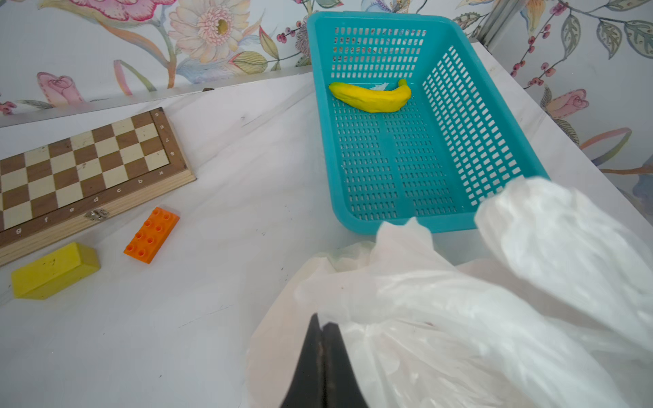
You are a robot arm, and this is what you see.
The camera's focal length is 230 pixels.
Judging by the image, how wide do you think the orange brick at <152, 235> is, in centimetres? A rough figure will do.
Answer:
Something like 4 cm.
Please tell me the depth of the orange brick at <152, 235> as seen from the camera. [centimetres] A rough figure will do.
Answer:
It's about 29 cm away.
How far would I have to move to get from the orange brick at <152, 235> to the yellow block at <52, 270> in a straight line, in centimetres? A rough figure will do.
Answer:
Around 9 cm, point to point.
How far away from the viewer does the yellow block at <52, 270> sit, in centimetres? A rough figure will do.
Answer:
Maybe 25 cm.
